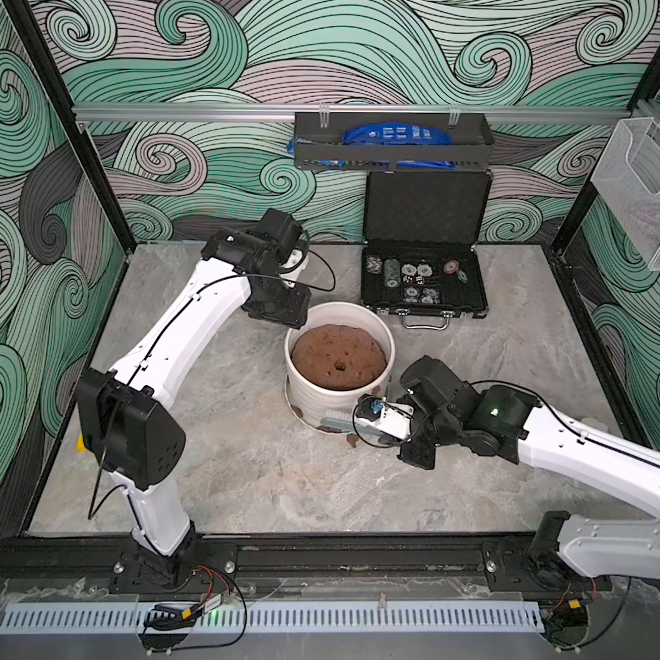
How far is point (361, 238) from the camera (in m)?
1.188
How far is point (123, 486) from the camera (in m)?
0.515
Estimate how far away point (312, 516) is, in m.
0.803
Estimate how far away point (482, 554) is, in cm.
76.0
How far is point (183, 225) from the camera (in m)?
1.222
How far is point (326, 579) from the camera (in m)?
0.736
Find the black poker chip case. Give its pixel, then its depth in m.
(423, 229), 1.165 m
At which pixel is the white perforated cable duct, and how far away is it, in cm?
(503, 613), 71.3 cm
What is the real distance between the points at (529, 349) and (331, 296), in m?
0.471
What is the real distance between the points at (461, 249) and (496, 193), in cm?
16.2
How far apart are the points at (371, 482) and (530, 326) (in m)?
0.533
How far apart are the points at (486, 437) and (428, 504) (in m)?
0.349
